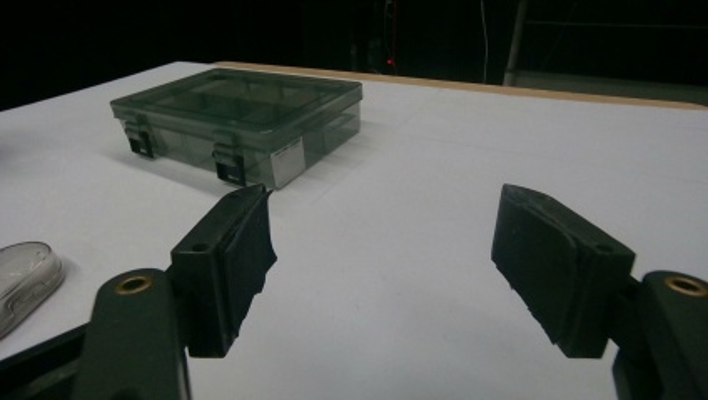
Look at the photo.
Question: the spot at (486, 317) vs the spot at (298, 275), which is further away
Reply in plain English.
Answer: The farther one is the spot at (298, 275).

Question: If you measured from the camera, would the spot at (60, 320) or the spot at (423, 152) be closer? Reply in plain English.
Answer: It looks like the spot at (60, 320) is nearer.

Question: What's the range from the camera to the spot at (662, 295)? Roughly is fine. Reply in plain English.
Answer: Its depth is about 0.06 metres.

